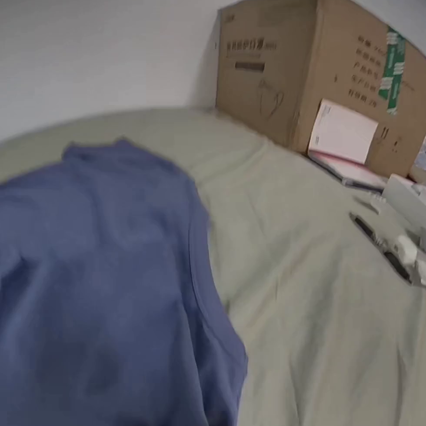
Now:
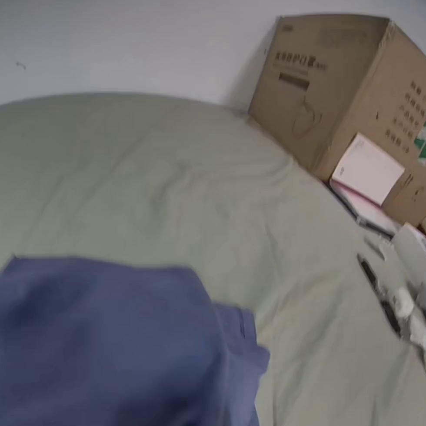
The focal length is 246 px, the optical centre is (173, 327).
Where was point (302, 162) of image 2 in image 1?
[277, 140]
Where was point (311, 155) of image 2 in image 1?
[284, 132]
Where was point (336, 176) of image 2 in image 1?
[313, 146]
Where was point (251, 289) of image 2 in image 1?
[246, 267]
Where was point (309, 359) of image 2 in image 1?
[319, 320]
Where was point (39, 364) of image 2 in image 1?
[53, 375]
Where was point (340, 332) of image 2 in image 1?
[346, 289]
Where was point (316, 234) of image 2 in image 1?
[302, 202]
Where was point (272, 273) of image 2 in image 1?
[264, 246]
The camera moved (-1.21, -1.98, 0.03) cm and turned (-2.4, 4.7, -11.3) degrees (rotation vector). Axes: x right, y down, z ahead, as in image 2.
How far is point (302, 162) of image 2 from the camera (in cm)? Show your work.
Match in image 1: (277, 140)
Lens distortion: too large to triangulate
Depth ≈ 48.2 cm
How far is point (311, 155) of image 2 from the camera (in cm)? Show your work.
Match in image 1: (284, 132)
Lens distortion: too large to triangulate
Depth ≈ 44.8 cm
